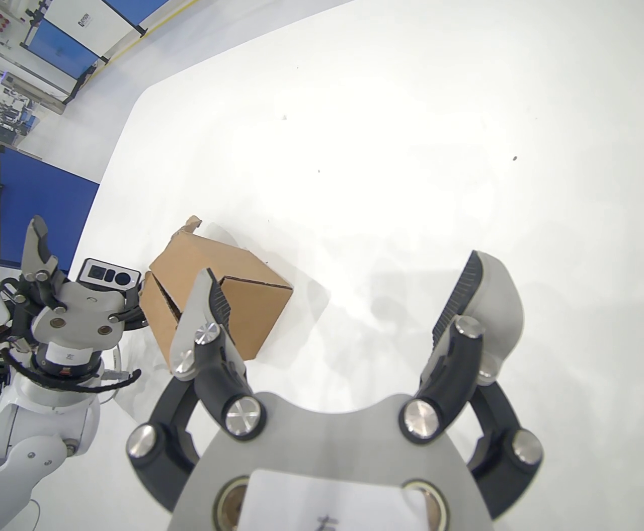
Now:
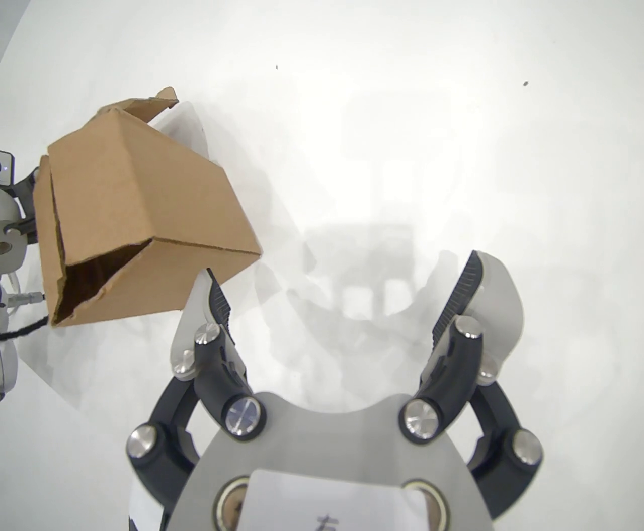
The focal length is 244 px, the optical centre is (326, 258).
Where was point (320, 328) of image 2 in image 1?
[365, 374]
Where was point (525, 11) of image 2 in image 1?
[503, 103]
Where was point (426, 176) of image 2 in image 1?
[438, 244]
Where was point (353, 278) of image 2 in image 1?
[388, 330]
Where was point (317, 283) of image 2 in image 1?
[360, 336]
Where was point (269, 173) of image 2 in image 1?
[316, 250]
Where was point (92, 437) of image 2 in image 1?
hidden
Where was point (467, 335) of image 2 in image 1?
on the gripper
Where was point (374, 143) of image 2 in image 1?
[393, 222]
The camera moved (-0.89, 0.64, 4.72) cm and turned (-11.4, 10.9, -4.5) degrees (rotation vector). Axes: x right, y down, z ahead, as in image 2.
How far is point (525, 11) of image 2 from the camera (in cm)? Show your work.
Same point in image 1: (503, 103)
Lens distortion: too large to triangulate
Depth by eye: about 14.0 cm
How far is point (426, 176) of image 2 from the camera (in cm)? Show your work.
Same point in image 1: (438, 244)
Lens distortion: small
Without the rotation = (438, 244) rotated by (11.4, -10.9, 4.5) degrees = (390, 203)
Disparity in x = 390 - 426 = -36 px
Pixels from centre = 390 - 326 = 64 px
Depth = (focal length * move right - pixels from centre * move ahead) / disparity = (244 * (-0.89) - 64 * 4.72) / (-36) = (-217.16 - 302.08) / (-36) = -519.24 / (-36) = 14.4 cm
